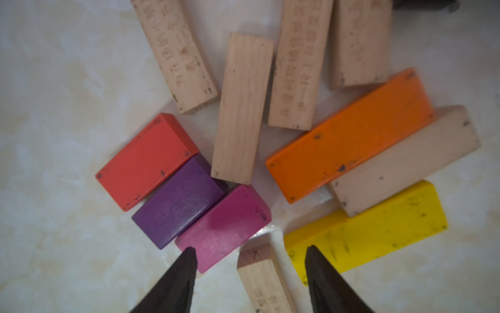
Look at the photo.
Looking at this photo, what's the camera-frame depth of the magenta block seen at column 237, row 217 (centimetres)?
About 11.1 centimetres from the camera.

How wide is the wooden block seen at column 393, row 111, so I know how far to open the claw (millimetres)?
It's about 30 millimetres across.

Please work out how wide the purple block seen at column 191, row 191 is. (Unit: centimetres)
I'd estimate 3.0 centimetres.

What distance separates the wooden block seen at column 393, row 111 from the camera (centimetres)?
9.3 centimetres or so.

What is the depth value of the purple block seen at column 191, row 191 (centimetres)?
11.0 centimetres.

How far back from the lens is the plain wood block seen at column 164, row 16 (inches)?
Approximately 3.7 inches.

